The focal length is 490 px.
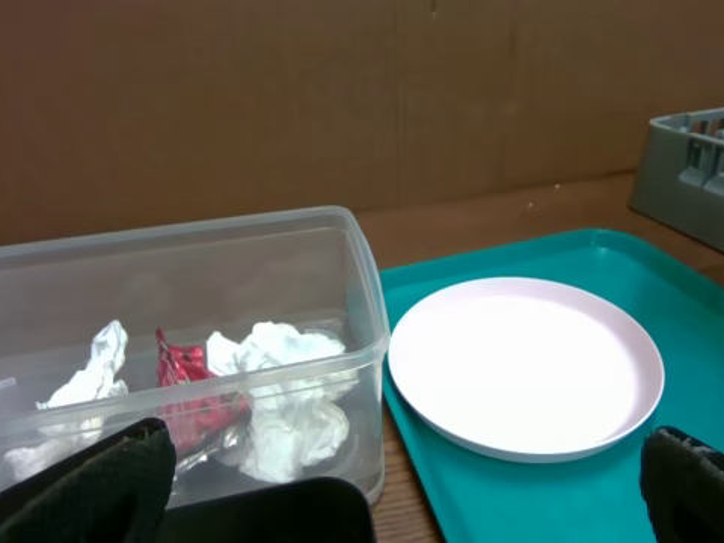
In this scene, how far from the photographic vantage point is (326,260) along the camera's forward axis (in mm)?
381

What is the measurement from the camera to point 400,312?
1.383ft

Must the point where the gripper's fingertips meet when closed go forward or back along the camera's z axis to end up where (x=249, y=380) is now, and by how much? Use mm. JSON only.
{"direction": "forward", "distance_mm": 122}

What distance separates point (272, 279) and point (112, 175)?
29.1 cm

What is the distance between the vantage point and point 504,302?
0.40 m

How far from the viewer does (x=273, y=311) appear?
401 mm

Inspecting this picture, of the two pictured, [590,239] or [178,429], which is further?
[590,239]

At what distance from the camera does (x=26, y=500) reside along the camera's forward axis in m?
0.07

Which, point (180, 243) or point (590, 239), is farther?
point (590, 239)

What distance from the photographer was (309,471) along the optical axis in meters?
0.27

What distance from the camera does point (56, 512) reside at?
6.9cm

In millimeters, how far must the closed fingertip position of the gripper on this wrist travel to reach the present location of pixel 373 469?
192

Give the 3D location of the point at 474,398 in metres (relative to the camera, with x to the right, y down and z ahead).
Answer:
(0.076, 0.085, 0.322)

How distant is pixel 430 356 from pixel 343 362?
15.0cm

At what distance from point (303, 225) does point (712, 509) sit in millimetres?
317

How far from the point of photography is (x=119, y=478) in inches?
3.23

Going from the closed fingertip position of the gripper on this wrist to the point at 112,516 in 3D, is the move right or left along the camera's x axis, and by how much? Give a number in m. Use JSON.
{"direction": "left", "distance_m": 0.048}

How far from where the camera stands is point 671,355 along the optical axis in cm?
34.1

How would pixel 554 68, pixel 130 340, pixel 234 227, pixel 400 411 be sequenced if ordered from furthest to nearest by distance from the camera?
pixel 554 68, pixel 130 340, pixel 234 227, pixel 400 411

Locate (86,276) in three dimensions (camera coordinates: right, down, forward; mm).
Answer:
(-192, 4, 363)

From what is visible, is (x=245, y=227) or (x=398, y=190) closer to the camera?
(x=245, y=227)

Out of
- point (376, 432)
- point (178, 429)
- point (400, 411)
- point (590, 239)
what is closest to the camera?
point (178, 429)

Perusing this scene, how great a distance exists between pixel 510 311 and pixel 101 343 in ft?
0.99

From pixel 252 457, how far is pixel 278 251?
152 millimetres

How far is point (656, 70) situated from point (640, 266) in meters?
0.33

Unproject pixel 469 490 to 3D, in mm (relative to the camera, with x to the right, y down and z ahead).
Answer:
(61, 123, 268)

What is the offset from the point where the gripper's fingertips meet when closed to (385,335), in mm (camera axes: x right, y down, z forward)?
(3, -4, 136)
